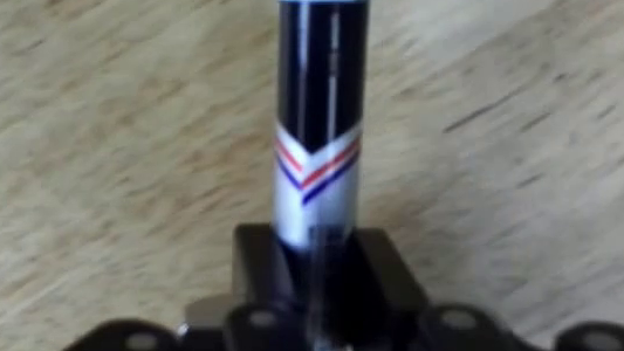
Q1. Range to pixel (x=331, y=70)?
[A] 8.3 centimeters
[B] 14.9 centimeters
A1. [B] 14.9 centimeters

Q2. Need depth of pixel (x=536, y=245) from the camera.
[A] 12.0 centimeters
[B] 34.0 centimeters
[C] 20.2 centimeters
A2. [C] 20.2 centimeters

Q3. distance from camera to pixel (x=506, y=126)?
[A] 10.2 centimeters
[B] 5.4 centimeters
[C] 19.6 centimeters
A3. [C] 19.6 centimeters

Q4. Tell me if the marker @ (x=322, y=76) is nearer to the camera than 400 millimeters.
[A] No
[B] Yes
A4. [B] Yes

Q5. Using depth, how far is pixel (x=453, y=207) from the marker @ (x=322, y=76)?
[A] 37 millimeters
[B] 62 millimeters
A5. [B] 62 millimeters

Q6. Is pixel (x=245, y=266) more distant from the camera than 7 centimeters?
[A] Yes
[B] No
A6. [A] Yes

